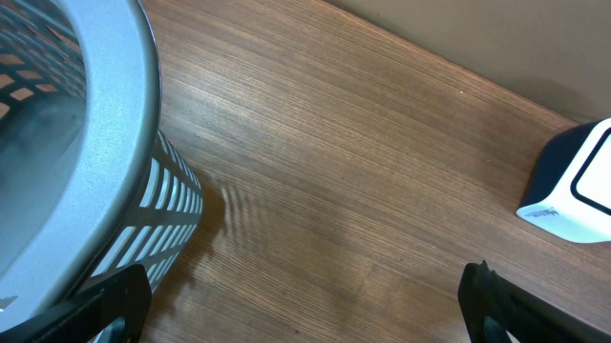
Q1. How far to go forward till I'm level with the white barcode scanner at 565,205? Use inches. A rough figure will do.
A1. Around 8 in.

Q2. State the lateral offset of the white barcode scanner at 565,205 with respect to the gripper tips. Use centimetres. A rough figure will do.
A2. 27 cm to the right.

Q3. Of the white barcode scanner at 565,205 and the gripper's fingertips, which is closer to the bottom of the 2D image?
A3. The gripper's fingertips.

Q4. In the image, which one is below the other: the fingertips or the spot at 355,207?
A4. The fingertips.

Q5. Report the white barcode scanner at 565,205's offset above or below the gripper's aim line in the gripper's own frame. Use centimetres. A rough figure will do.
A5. 10 cm down.

